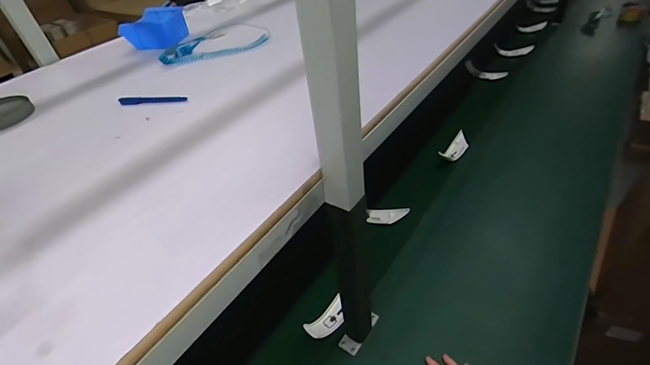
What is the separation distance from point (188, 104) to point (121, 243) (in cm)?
30.1

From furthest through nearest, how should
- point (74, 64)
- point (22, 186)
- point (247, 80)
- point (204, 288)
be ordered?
point (74, 64)
point (247, 80)
point (22, 186)
point (204, 288)

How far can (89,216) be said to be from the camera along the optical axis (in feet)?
1.544

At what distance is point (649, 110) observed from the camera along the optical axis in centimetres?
188.8

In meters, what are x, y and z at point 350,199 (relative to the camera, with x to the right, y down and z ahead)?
(0.033, 0.022, 0.456)

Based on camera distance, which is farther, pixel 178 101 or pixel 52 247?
pixel 178 101

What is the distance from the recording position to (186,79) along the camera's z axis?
0.732 meters

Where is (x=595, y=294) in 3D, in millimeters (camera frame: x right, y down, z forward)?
(861, 356, 1127)

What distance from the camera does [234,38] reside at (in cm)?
86.5

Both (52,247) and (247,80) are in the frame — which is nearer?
(52,247)

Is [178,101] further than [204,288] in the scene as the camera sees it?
Yes

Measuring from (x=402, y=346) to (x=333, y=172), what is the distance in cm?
48.5

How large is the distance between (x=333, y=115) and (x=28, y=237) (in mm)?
399

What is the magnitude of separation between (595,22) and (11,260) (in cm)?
169.0

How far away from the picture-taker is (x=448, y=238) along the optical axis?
3.271 ft

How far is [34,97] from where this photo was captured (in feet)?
2.498

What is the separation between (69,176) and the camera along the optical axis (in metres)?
0.516

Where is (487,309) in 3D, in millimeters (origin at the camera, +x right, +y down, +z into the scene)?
(458, 359, 996)

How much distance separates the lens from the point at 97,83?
0.775 meters

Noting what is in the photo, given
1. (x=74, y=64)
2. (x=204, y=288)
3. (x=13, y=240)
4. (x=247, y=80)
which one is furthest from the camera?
(x=74, y=64)

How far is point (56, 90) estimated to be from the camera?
0.773 m

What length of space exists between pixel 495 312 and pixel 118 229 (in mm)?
966

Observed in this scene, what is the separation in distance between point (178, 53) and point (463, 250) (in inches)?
34.87
